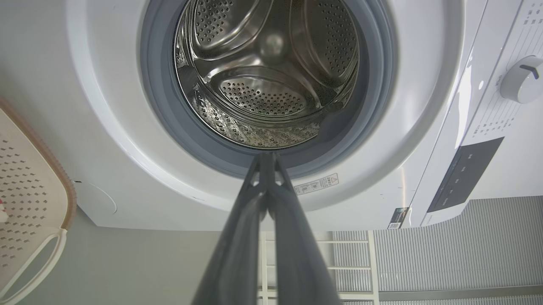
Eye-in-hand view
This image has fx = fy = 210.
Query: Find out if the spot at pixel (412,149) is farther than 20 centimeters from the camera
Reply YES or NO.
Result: YES.
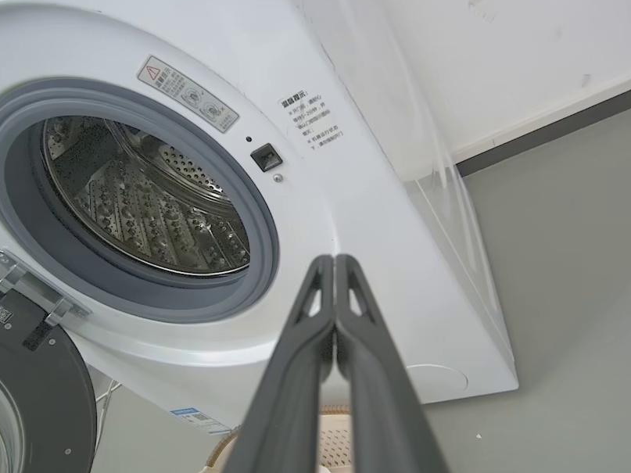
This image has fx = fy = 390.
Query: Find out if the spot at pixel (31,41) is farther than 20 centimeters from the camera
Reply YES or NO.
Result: YES.
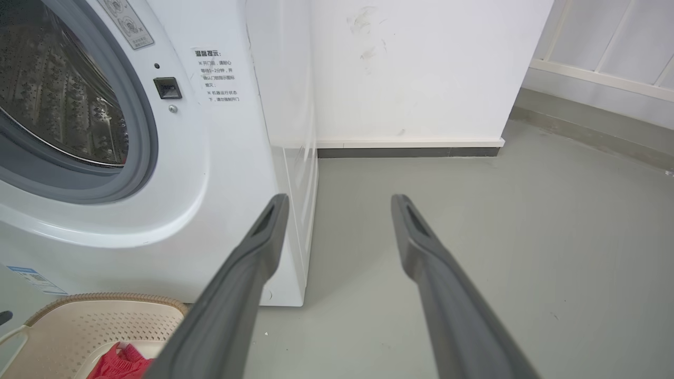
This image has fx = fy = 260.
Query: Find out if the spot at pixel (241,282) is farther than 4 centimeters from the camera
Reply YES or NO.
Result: YES.
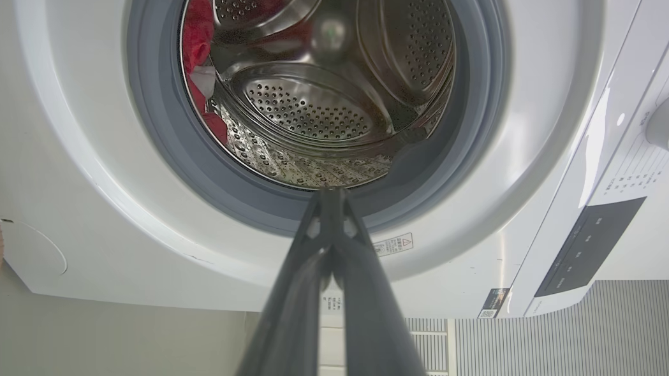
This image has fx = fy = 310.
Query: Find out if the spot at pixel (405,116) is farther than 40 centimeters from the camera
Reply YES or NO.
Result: YES.
